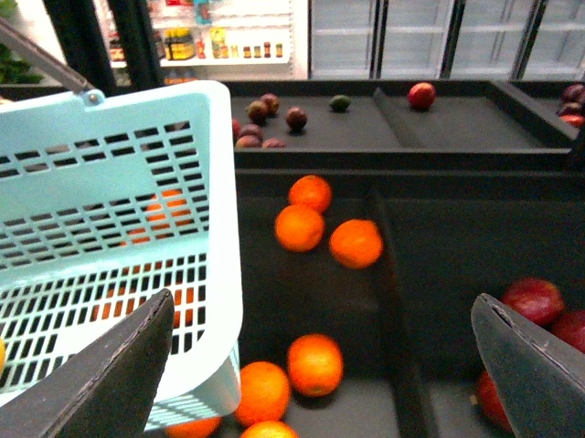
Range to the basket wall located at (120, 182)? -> 39.1 centimeters
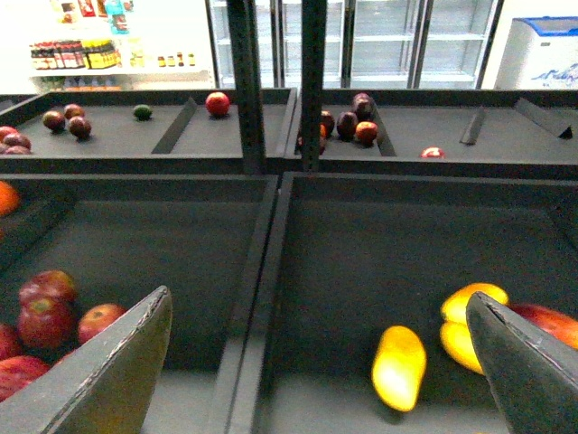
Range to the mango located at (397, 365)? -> 45.1 centimeters
